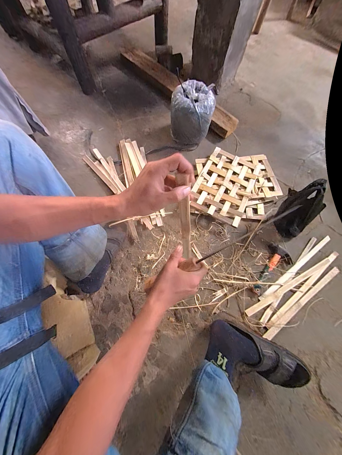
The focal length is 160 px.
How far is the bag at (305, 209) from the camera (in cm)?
58.8
